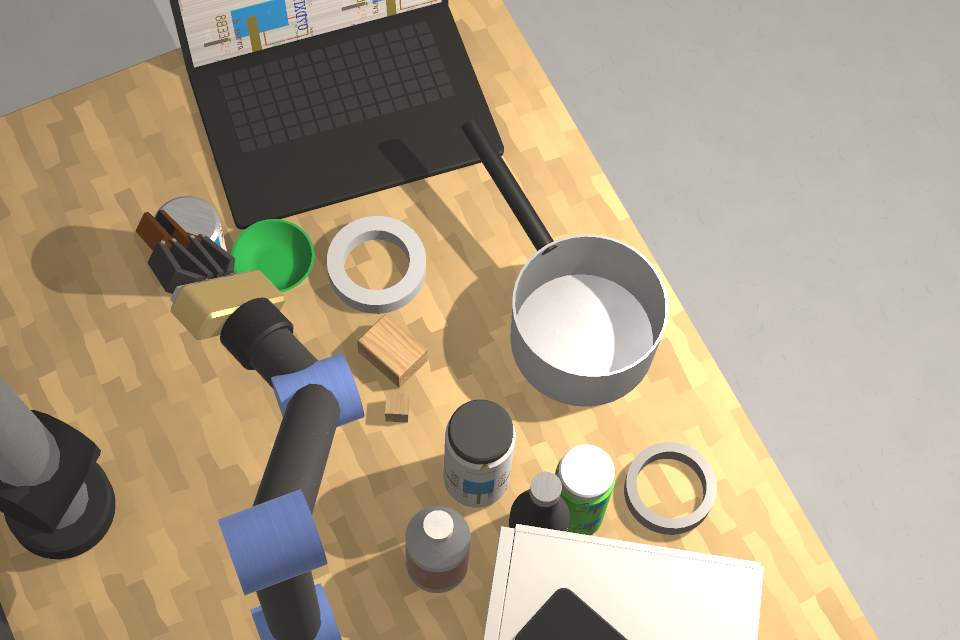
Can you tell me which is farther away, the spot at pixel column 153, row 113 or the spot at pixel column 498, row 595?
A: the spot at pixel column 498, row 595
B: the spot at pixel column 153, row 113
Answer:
B: the spot at pixel column 153, row 113
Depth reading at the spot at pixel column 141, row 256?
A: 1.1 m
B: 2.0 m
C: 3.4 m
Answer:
B: 2.0 m
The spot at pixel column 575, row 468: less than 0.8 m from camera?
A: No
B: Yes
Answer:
A: No
